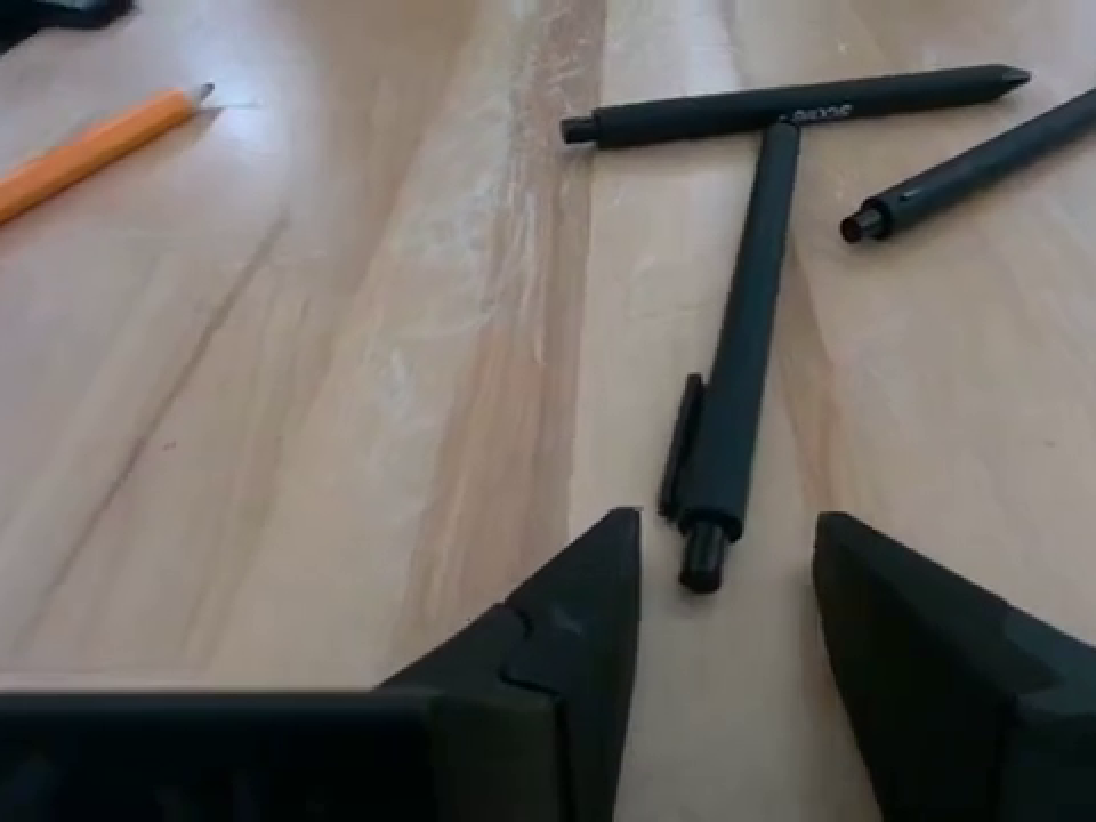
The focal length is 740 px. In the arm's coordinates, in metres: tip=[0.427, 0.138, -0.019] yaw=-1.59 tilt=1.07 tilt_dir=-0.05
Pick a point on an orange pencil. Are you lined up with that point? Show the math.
Orange pencil: pixel (67, 163)
Going straight down, the gripper lands at: (728, 540)
Offset right in the image ≈ -0.142 m
Offset up in the image ≈ 0.091 m
Image right, in the arm's axes = (cos(yaw), sin(yaw)) = (cos(-1.59), sin(-1.59)) = (-0.019, -1.000)
Image up, in the arm's axes = (-sin(yaw), cos(yaw)) = (1.000, -0.019)
Move = offset right * image right + offset up * image up = -0.142 * (-0.019, -1.000) + 0.091 * (1.000, -0.019) = (0.094, 0.140) m
Goal = tip + move = (0.427, 0.138) + (0.094, 0.140) = (0.521, 0.278) m
Distance to move = sqrt(0.094^2 + 0.140^2) = 0.169 m
Lined up (within 0.02 m)? 0.169 >= 0.02, so no
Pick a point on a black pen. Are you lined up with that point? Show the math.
Black pen: pixel (711, 115)
Going straight down, the gripper lands at: (728, 540)
Offset right in the image ≈ 0.002 m
Offset up in the image ≈ 0.112 m
Image right, in the arm's axes = (cos(yaw), sin(yaw)) = (cos(-1.59), sin(-1.59)) = (-0.019, -1.000)
Image up, in the arm's axes = (-sin(yaw), cos(yaw)) = (1.000, -0.019)
Move = offset right * image right + offset up * image up = 0.002 * (-0.019, -1.000) + 0.112 * (1.000, -0.019) = (0.112, -0.004) m
Goal = tip + move = (0.427, 0.138) + (0.112, -0.004) = (0.539, 0.134) m
Distance to move = sqrt(0.112^2 + (-0.004)^2) = 0.112 m
Lined up (within 0.02 m)? 0.112 >= 0.02, so no
